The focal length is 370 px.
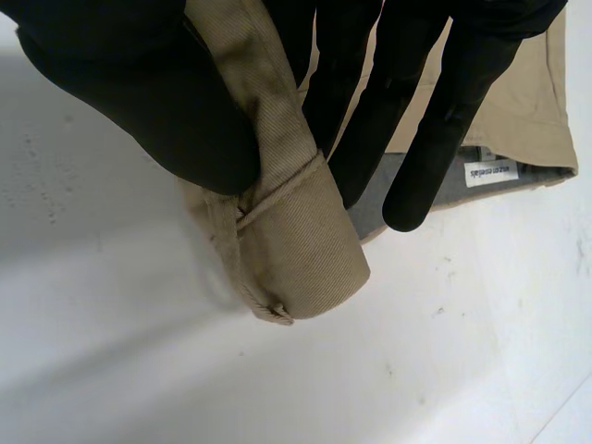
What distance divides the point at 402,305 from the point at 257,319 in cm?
9.6

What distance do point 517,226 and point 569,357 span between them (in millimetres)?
134

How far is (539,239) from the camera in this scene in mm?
307

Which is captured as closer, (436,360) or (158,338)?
(158,338)

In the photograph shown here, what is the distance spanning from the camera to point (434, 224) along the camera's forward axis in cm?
24.0

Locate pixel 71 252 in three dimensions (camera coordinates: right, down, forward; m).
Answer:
(-0.083, 0.013, 0.136)

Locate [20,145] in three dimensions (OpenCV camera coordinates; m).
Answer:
(-0.099, -0.027, 0.131)

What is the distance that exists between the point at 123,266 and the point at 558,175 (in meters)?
0.355

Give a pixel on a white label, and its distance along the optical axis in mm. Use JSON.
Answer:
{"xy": [488, 172], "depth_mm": 275}

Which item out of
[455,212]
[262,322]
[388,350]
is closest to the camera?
[262,322]

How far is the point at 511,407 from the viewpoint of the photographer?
0.880 ft

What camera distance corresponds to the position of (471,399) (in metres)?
0.246

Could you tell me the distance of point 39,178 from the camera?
0.437 ft

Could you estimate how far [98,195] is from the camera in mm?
142

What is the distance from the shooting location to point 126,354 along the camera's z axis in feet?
0.468

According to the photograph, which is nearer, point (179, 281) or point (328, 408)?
point (179, 281)

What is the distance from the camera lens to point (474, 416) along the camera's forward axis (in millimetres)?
245

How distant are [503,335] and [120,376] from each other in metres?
0.260
